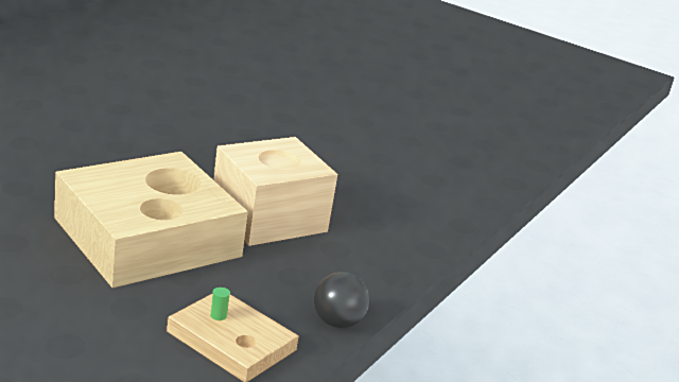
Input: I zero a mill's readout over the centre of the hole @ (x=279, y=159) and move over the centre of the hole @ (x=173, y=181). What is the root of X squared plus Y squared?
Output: 8.9 centimeters.
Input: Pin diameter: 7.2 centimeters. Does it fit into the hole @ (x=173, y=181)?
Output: No.
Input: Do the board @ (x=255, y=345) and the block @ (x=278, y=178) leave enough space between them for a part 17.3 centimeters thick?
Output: No.
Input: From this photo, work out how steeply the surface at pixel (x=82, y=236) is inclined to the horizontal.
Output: 90°.
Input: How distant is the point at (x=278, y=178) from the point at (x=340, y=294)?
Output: 13.2 centimeters.
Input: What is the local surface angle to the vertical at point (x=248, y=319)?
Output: 90°.
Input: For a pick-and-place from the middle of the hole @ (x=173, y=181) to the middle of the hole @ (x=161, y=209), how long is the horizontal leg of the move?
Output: 4.6 centimeters.
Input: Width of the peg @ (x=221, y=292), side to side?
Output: 1.2 centimeters.
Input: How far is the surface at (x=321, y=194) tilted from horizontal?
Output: 90°.
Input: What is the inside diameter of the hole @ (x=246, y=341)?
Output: 1.4 centimeters.
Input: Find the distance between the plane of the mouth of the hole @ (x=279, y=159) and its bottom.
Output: 0.5 centimeters.
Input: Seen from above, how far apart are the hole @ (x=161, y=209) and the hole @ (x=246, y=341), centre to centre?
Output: 13.3 centimeters.
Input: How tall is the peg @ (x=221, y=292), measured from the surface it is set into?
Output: 2.0 centimeters.
